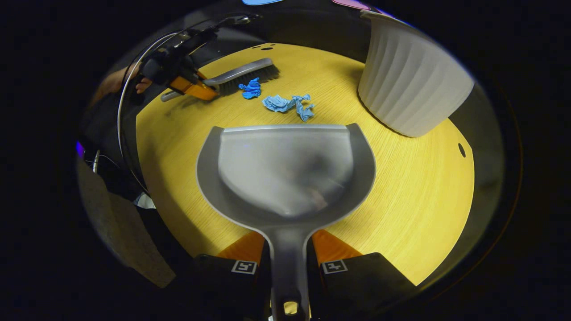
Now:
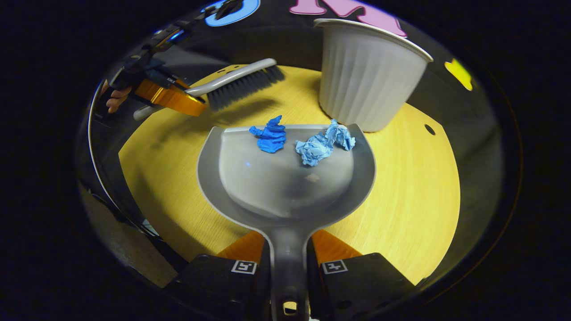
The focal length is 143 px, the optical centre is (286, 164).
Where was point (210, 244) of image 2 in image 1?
[203, 224]
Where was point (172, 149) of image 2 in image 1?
[188, 117]
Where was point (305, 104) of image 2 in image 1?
[341, 91]
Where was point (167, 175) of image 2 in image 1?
[176, 144]
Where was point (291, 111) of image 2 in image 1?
[326, 95]
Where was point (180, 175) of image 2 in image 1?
[190, 146]
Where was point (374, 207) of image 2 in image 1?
[391, 222]
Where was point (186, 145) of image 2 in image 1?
[203, 115]
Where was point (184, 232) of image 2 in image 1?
[179, 207]
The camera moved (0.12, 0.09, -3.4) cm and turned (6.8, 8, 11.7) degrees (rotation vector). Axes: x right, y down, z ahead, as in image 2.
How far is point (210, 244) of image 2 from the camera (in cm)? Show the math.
Match in image 1: (203, 224)
Lens distortion: too large to triangulate
Depth ≈ 16.7 cm
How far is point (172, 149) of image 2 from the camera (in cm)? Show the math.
Match in image 1: (188, 117)
Lens distortion: too large to triangulate
Depth ≈ 26.8 cm
